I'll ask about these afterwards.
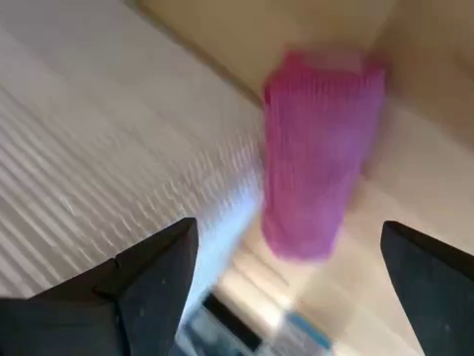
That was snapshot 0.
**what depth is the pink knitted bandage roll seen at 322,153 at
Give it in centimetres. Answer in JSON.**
{"answer_cm": 13.1}

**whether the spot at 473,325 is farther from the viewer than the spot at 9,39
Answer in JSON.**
{"answer": false}

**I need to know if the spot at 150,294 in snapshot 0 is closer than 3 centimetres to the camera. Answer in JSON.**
{"answer": false}

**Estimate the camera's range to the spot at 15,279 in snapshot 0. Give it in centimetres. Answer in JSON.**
{"answer_cm": 9.5}

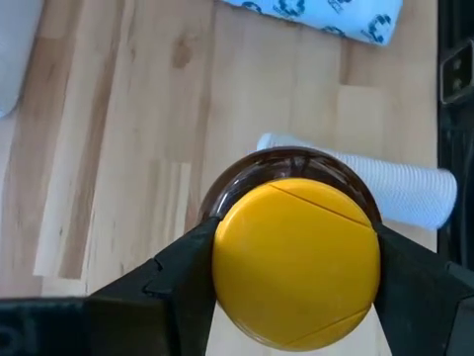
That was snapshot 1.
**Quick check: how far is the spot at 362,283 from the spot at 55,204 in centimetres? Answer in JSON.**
{"answer_cm": 31.0}

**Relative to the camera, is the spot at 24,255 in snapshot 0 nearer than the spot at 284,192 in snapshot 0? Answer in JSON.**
{"answer": true}

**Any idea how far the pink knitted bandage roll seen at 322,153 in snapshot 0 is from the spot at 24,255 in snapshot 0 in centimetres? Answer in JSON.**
{"answer_cm": 10.8}

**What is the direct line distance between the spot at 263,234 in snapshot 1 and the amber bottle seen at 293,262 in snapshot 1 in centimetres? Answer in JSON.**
{"answer_cm": 1.2}

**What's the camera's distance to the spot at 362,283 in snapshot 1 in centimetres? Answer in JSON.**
{"answer_cm": 8.6}

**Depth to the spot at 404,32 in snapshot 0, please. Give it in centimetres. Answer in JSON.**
{"answer_cm": 11.7}

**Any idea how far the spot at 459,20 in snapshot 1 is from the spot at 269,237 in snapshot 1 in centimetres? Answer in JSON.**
{"answer_cm": 36.0}

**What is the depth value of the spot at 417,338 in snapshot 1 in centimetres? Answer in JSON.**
{"answer_cm": 6.8}

